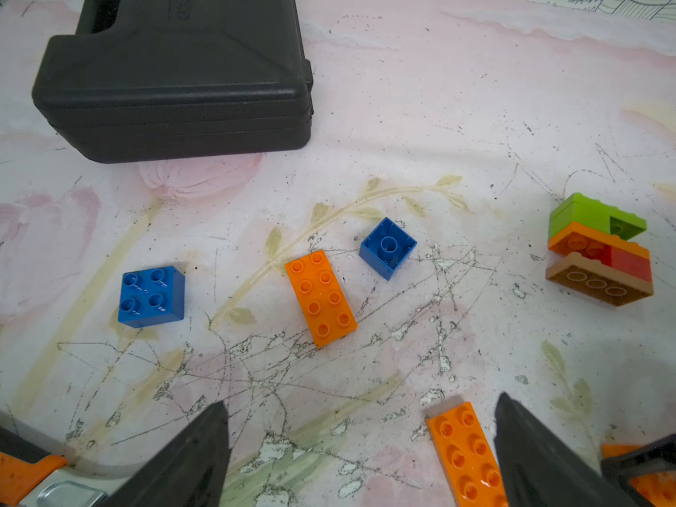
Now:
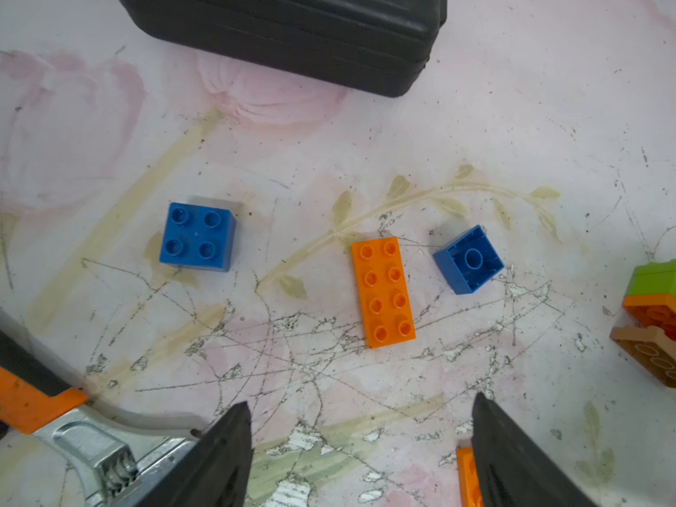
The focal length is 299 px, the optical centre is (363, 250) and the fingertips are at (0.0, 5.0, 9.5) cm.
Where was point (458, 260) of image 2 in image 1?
[376, 250]
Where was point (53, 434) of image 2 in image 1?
[36, 498]
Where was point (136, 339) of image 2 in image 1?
[109, 398]
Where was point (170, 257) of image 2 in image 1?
[125, 315]
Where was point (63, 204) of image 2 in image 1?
[39, 304]
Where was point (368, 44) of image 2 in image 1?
[258, 114]
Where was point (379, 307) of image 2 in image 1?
[317, 308]
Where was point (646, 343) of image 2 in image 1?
[570, 269]
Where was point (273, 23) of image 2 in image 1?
[184, 122]
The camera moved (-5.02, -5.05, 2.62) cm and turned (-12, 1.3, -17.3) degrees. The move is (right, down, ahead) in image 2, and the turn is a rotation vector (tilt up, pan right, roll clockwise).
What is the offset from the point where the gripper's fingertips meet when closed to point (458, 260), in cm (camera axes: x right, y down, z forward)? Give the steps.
Match in image 1: (376, 250)
Lens distortion: small
Corrected for the turn = (376, 250) rotated by (12, -1.3, 17.3) degrees = (378, 190)
Disparity in x = 378 - 458 = -80 px
Pixels from centre = 378 - 363 = 15 px
Depth = (focal length * move right - pixels from centre * move ahead) / disparity = (299 * (-5.02) - 15 * 2.62) / (-80) = (-1500.98 - 39.3) / (-80) = -1540.28 / (-80) = 19.3 cm
Right of the camera = (x - centre x) * depth / focal length = (458 - 363) * 19.3 / 299 = 6.1 cm
Down from the camera = (y - centre y) * depth / focal length = (260 - 250) * 19.3 / 299 = 0.6 cm
Offset = (right, down, depth) - fingertips = (6.1, 0.6, 19.3) - (0.0, 5.0, 9.5) = (6.1, -4.4, 9.8) cm
Between the fingers? no
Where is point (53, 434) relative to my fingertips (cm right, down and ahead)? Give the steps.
Match in image 1: (36, 498)
Lens distortion: small
Corrected for the turn = (36, 498) rotated by (12, -1.3, 17.3) degrees = (10, 318)
Disparity in y = 318 - 434 = -116 px
Pixels from centre = 318 - 250 = 68 px
Depth = (focal length * move down - pixels from centre * move ahead) / disparity = (299 * (-5.05) - 68 * 2.62) / (-116) = (-1509.95 - 178.16) / (-116) = -1688.11 / (-116) = 14.6 cm
Right of the camera ≈ -15.2 cm
Down from the camera ≈ 8.5 cm
Offset = (right, down, depth) - fingertips = (-15.2, 8.5, 14.6) - (0.0, 5.0, 9.5) = (-15.2, 3.5, 5.1) cm
Between the fingers? no
